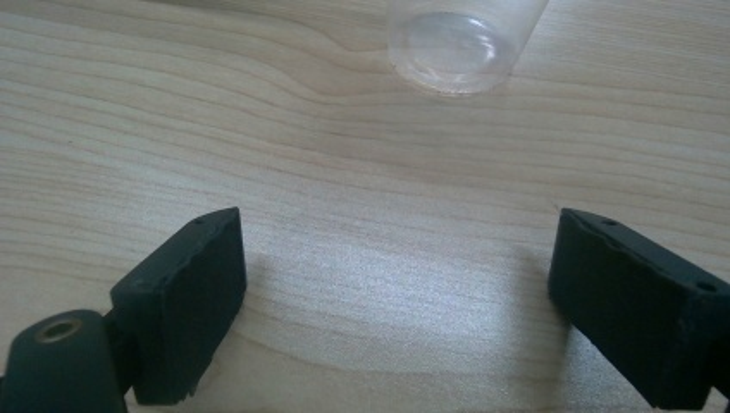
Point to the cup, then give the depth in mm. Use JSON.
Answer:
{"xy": [457, 43], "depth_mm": 139}

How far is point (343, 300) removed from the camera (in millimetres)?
100

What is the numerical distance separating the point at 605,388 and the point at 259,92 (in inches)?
5.40

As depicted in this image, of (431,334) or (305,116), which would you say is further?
(305,116)

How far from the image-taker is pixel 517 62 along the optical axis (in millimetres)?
142

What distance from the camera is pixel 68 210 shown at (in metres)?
0.113

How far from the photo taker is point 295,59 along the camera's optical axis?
144mm

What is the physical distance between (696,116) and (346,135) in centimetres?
12.2

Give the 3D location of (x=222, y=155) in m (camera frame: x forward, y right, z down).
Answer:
(0.123, -0.046, -0.017)

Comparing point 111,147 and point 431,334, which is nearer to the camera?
point 431,334

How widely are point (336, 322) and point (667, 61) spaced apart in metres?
0.157

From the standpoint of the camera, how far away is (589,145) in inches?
4.87

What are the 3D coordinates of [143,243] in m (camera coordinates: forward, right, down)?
(0.108, -0.064, 0.011)

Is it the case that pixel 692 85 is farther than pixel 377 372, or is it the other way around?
pixel 692 85

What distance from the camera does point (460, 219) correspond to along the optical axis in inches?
4.38

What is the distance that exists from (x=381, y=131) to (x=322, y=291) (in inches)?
2.26

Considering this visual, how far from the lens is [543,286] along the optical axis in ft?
0.333

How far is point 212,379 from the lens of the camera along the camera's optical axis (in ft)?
0.299
